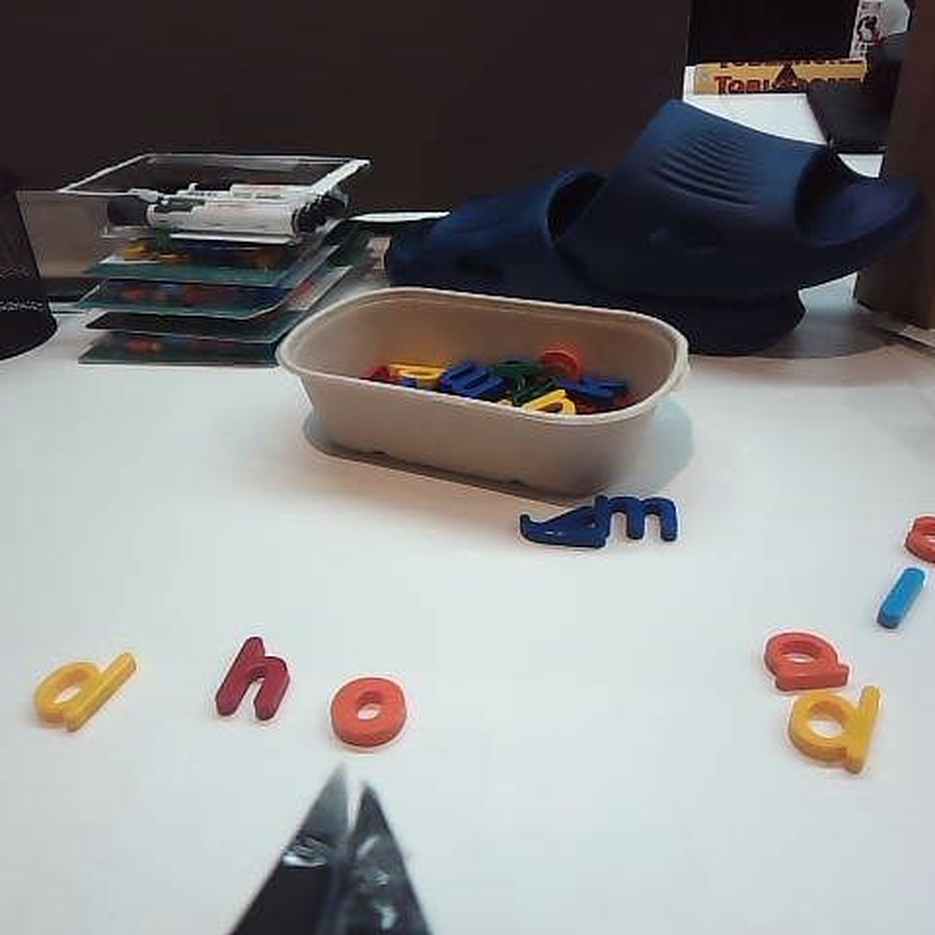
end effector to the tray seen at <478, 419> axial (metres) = 0.27
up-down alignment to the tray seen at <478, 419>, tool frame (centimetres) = down by 10
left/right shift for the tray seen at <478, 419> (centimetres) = right by 2
